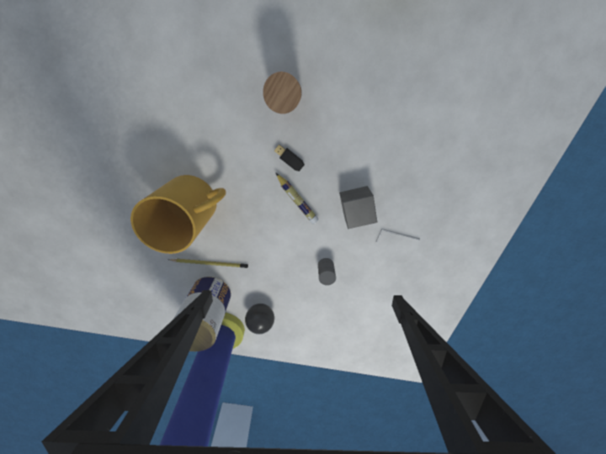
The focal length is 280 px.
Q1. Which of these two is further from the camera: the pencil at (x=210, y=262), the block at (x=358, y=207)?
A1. The pencil.

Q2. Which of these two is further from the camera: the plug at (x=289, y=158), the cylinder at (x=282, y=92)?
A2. The plug.

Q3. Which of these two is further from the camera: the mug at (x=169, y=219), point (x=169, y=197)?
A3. The mug at (x=169, y=219).

